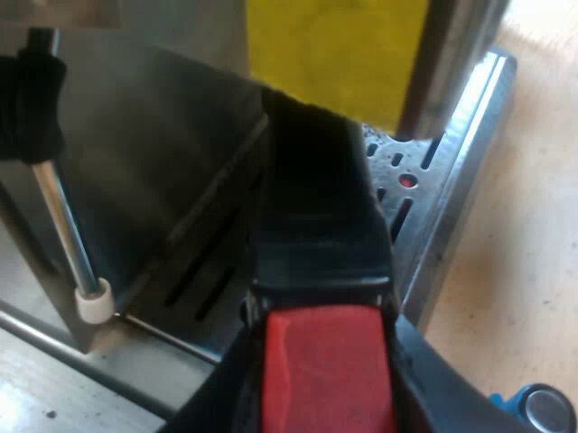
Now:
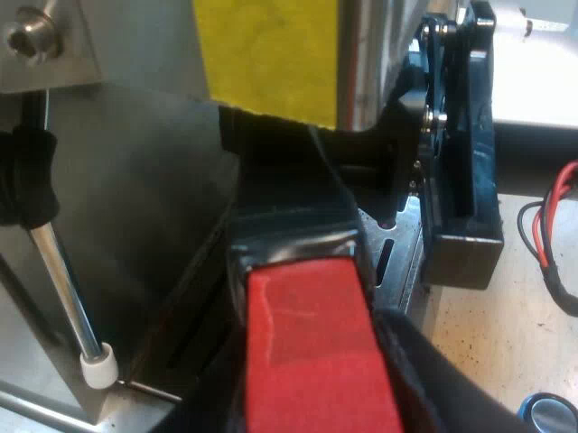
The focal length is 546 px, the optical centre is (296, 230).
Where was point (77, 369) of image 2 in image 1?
[71, 299]
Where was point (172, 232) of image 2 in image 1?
[182, 165]
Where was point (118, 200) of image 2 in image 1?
[129, 131]
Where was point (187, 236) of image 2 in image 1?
[198, 170]
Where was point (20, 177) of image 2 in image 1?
[22, 109]
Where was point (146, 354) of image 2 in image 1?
[145, 288]
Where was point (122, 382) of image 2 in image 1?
[117, 315]
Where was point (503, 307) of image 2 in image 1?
[511, 279]
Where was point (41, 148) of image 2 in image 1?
[47, 78]
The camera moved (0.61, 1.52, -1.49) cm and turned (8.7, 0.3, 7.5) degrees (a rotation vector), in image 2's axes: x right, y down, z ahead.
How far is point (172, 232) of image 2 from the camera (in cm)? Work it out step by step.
In image 1: (182, 165)
Lens distortion: small
Corrected for the turn = (182, 165) rotated by (-8.7, -0.3, -7.5) degrees = (177, 264)
Disparity in y = 264 - 232 = 32 px
Pixels from centre = 264 - 230 = 34 px
Depth = (focal length * move down - pixels from centre * move ahead) / disparity = (546 * 1.52 - 34 * (-1.49)) / 32 = (829.92 - (-50.66)) / 32 = 880.58 / 32 = 27.5 cm
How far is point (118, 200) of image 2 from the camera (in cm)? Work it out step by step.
In image 1: (129, 131)
Lens distortion: small
Corrected for the turn = (129, 131) rotated by (-8.7, -0.3, -7.5) degrees = (122, 237)
Disparity in y = 237 - 200 = 37 px
Pixels from centre = 237 - 230 = 7 px
Depth = (focal length * move down - pixels from centre * move ahead) / disparity = (546 * 1.52 - 7 * (-1.49)) / 37 = (829.92 - (-10.43)) / 37 = 840.35 / 37 = 22.7 cm
